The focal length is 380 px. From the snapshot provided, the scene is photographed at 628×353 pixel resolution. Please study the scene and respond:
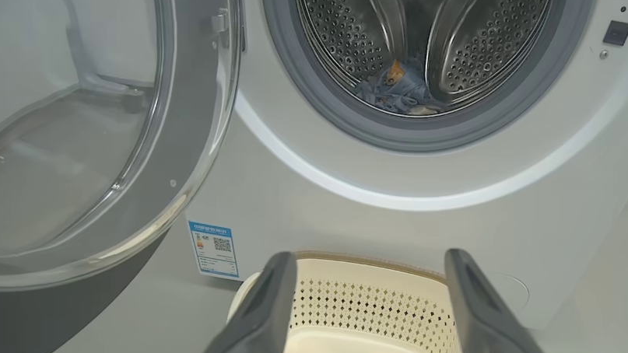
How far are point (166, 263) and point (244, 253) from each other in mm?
162

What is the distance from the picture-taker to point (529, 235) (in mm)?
433

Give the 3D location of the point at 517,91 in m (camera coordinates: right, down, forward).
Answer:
(0.209, -0.089, 0.373)

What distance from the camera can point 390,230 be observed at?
0.474m

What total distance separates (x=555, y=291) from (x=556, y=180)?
182mm

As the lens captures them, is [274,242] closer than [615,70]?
No

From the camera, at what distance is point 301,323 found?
1.719 feet

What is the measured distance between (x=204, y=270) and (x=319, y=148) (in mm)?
284

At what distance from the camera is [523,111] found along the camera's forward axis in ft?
1.249

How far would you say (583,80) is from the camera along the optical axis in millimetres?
351

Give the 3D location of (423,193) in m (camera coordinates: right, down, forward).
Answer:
(0.132, 0.020, 0.447)

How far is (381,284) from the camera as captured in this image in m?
0.485

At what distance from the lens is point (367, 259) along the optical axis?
0.484 meters

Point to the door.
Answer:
[21,117]

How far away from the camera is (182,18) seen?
299 millimetres

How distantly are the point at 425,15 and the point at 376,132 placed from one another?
0.991 feet
